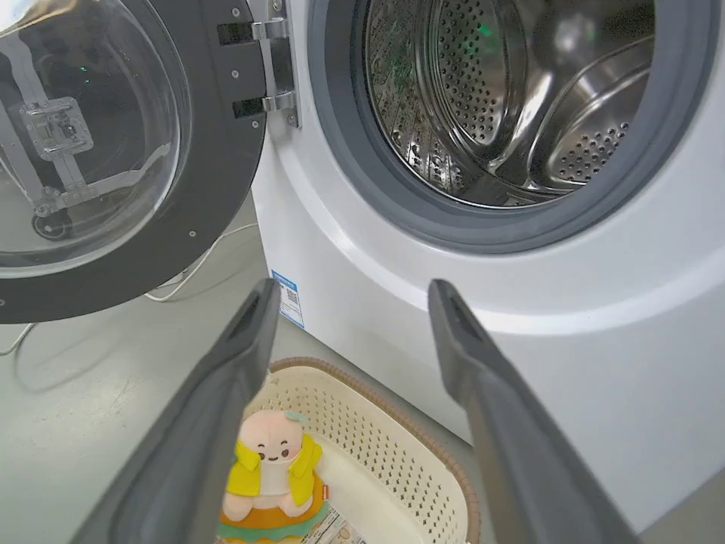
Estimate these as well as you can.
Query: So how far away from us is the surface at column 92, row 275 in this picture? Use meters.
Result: 0.397
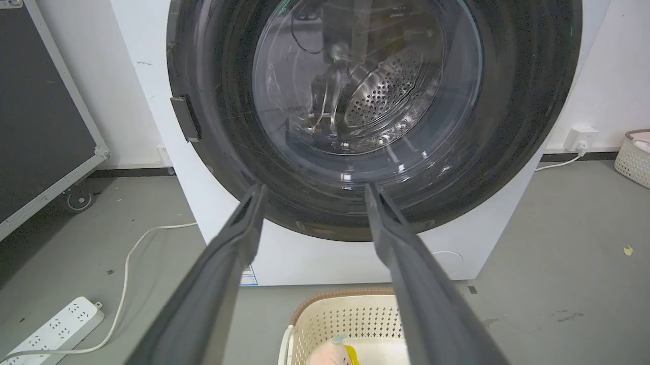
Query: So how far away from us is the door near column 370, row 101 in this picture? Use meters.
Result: 0.381
